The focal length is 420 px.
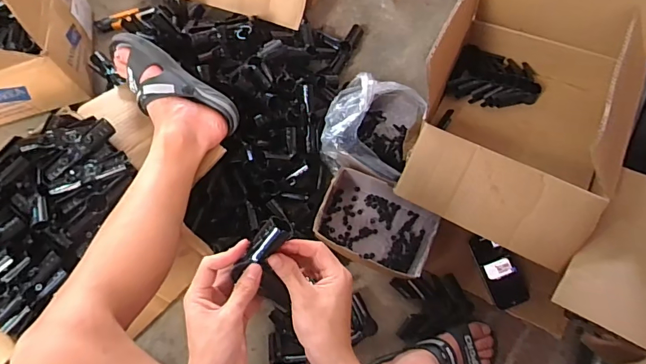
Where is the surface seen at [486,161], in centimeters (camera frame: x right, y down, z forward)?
(26.8, -3.3, 69.4)

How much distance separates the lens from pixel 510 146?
89.3 centimetres

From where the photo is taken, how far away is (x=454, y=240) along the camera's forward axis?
0.821m

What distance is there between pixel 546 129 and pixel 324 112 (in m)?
0.438

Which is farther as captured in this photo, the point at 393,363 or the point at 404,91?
the point at 404,91

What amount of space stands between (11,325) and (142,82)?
1.452 ft

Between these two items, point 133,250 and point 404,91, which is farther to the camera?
point 404,91

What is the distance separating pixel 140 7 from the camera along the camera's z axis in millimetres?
1002

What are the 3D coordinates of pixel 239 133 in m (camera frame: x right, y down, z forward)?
(-0.161, -0.094, 0.816)

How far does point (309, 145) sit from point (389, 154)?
18.5 cm

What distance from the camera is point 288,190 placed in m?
0.806

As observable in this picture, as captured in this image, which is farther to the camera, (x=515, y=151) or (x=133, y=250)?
(x=515, y=151)

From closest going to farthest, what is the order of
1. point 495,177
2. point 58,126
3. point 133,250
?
point 133,250, point 495,177, point 58,126

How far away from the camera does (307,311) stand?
44.0cm

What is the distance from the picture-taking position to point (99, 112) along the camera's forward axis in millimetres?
787

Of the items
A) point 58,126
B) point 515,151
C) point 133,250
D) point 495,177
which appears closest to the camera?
point 133,250

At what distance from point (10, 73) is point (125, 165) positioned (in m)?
0.309

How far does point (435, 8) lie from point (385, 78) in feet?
0.685

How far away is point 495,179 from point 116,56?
26.90 inches

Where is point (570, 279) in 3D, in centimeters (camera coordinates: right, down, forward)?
(37.8, 14.9, 64.6)

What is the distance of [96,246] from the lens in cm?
60.8

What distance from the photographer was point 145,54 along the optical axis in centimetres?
73.0

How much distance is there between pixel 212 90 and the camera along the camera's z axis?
749 millimetres
